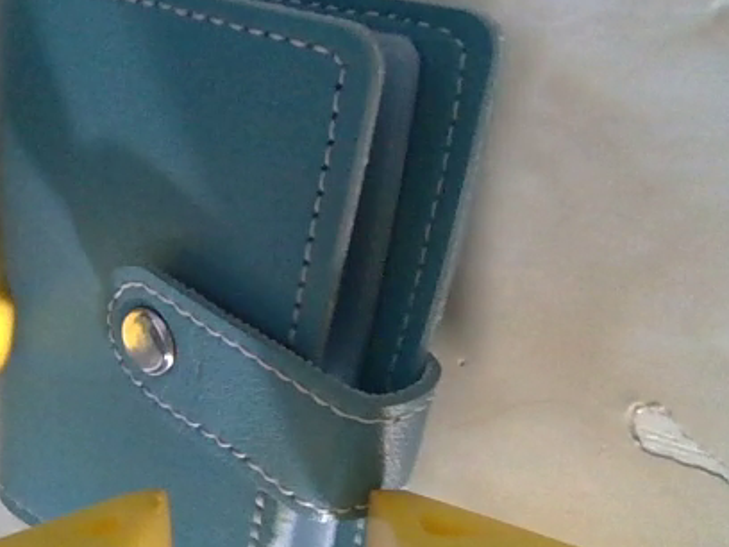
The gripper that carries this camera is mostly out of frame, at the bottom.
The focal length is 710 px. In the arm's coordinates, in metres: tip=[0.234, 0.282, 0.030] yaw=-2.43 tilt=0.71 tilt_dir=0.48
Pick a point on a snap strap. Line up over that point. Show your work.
Snap strap: at (229, 369)
Going straight down, the gripper lands at: (281, 516)
Error right in the image ≈ -0.006 m
Error up in the image ≈ 0.020 m
Image right, in the arm's axes = (cos(yaw), sin(yaw)) = (cos(-2.43), sin(-2.43)) = (-0.757, -0.653)
Image up, in the arm's axes = (-sin(yaw), cos(yaw)) = (0.653, -0.757)
Move = error right × image right + error up × image up = -0.006 × (-0.757, -0.653) + 0.020 × (0.653, -0.757) = (0.018, -0.011) m
Goal = tip + move = (0.234, 0.282) + (0.018, -0.011) = (0.252, 0.271) m
Length of the move = √(0.018² + (-0.011)²) = 0.021 m
Lined up to begin with (within 0.02 m)? 0.021 ≥ 0.02, so no
